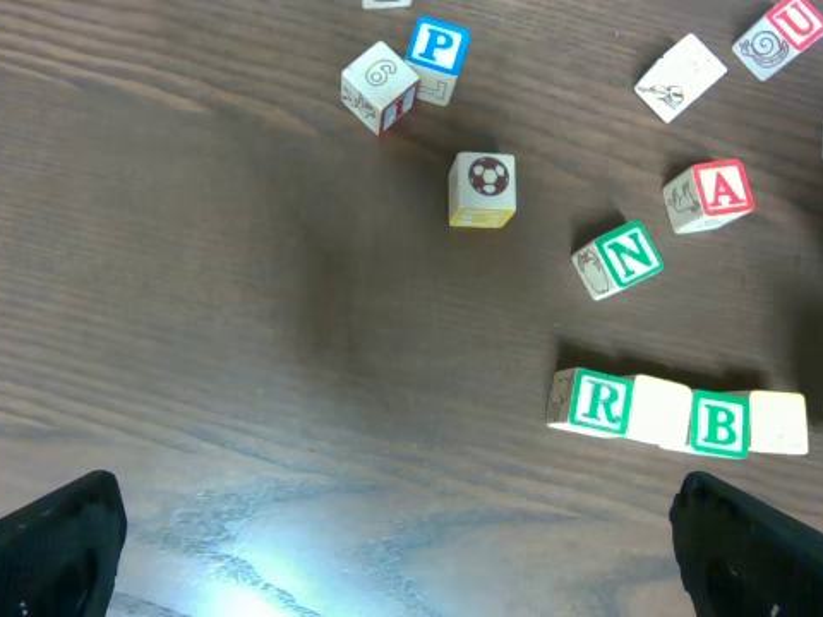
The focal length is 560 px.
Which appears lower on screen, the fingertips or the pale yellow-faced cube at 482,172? the fingertips
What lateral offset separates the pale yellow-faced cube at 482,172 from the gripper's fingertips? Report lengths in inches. right 1.8 in
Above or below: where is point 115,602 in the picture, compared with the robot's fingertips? below
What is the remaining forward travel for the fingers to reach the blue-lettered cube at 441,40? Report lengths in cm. 25.9 cm
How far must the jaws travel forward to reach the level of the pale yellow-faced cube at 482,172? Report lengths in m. 0.215 m
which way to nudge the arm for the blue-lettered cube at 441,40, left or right right
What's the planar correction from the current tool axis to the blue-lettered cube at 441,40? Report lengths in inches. right 1.0 in / up 2.8 in
